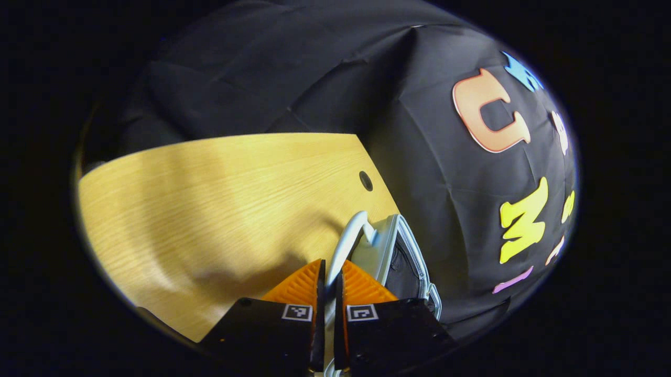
Between pixel 331,212 and pixel 225,137, the one closer to the camera is pixel 225,137.
Straight-line distance, pixel 415,168 to pixel 225,137: 0.457 m.
Between pixel 311,288 and pixel 415,168, the one that lies farther from the camera is pixel 415,168.
Ranking pixel 241,288 and pixel 392,239 by depth, the farther comes out as pixel 392,239.
